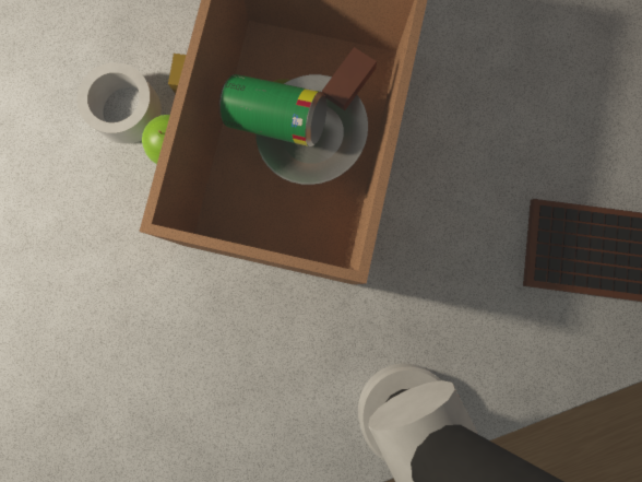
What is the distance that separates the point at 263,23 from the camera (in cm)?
68.9

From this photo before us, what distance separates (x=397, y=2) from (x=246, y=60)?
0.800 feet

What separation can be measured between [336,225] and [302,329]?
162mm

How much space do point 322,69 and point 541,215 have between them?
0.395 m

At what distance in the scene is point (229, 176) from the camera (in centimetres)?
66.3

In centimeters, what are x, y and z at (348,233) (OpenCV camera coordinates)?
(4.1, -1.2, 65.6)

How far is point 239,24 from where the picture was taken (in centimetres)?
64.6

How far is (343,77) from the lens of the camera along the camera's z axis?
559 millimetres

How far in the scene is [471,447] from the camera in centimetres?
36.7

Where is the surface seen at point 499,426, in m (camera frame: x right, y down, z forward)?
(0.256, 0.266, 0.632)

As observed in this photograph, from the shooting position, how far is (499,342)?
25.37 inches

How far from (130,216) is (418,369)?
1.569ft

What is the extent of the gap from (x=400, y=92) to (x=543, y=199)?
0.312 metres

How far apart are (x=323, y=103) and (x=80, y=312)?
1.528ft

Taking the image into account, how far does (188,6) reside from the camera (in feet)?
2.279

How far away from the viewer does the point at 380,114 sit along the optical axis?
676 mm

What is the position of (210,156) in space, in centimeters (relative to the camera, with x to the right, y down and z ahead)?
(-16.5, -12.5, 64.6)

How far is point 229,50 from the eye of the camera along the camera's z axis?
24.71 inches
